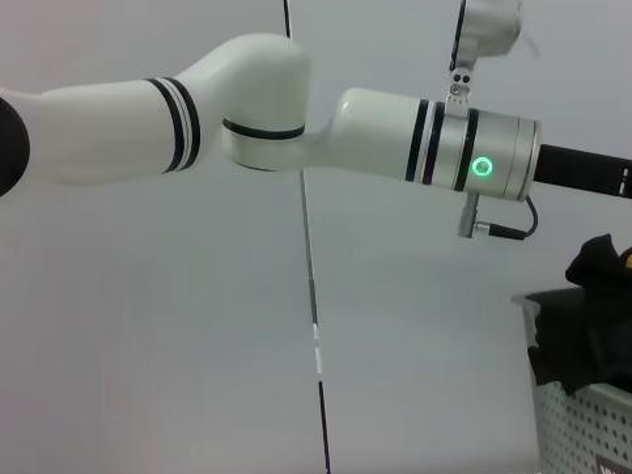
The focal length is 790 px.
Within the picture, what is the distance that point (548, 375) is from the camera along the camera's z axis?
0.476 m

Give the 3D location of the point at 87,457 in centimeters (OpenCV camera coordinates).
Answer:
(-21.1, 20.4, 75.7)

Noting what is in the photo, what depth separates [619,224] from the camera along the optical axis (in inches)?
30.72

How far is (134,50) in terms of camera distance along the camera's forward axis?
0.740 meters

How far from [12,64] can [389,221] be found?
372mm

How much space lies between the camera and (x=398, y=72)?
0.760m

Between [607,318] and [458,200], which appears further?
[458,200]

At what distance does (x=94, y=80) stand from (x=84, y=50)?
0.091 feet

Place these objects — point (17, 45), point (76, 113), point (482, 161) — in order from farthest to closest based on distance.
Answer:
point (17, 45)
point (482, 161)
point (76, 113)

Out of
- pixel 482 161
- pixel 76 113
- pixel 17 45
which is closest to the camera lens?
pixel 76 113

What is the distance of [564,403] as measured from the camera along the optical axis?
1.662 feet

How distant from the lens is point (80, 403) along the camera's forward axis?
0.756m

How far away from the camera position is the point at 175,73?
2.449ft

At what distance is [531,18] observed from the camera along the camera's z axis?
0.758 m

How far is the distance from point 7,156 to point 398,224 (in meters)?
0.452

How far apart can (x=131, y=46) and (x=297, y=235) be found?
0.756 feet

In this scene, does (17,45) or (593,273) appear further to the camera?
(17,45)

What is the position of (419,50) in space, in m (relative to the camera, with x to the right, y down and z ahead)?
(0.100, -0.180, 0.759)

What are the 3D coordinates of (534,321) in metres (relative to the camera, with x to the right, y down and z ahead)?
(0.142, 0.055, 0.510)

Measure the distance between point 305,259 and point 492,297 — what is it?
19.0cm

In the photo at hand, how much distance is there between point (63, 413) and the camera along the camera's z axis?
755mm

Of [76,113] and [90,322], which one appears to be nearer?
[76,113]

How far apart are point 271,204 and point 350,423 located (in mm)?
226
